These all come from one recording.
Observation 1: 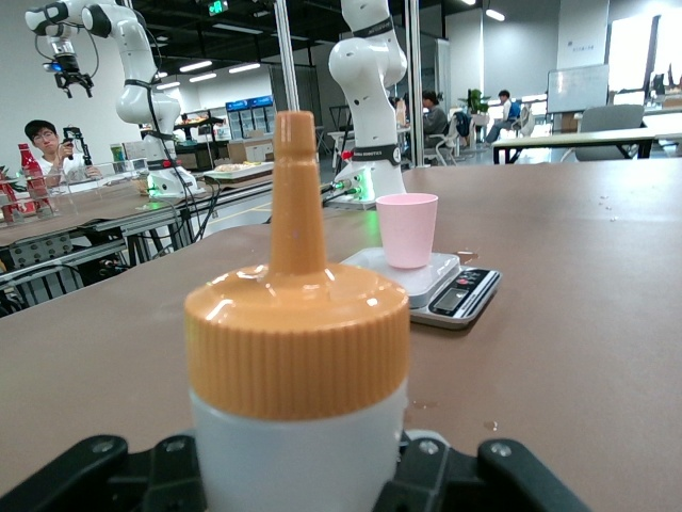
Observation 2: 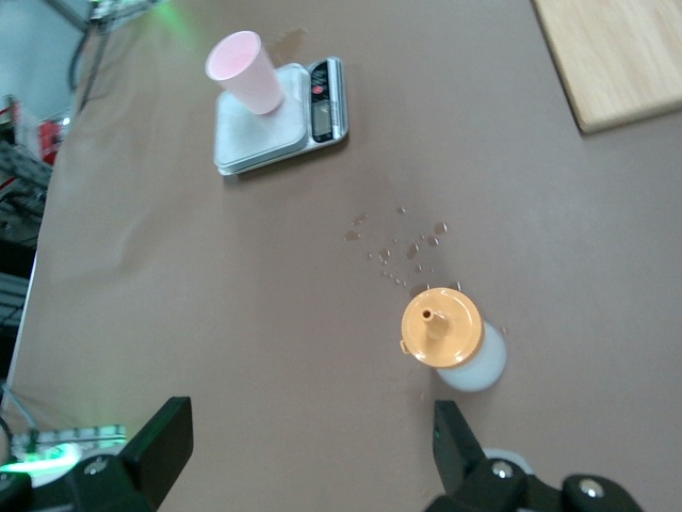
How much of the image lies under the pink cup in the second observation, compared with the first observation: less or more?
more
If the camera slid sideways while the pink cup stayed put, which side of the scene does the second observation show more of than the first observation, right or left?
right
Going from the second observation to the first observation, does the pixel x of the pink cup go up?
yes
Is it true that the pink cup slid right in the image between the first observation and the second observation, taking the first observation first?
no
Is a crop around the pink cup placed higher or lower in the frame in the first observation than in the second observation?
lower
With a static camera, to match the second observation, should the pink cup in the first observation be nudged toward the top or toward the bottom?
toward the top
